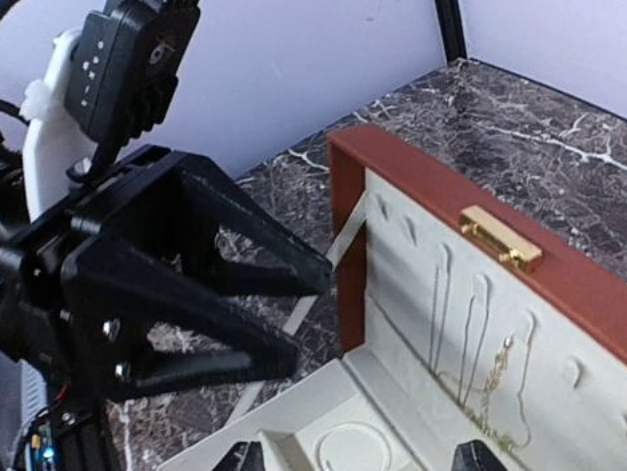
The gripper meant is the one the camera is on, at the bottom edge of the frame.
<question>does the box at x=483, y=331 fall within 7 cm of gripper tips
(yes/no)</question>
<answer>No.</answer>
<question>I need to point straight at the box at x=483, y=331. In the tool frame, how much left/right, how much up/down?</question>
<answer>Right by 5.6 cm / down by 3.7 cm.</answer>
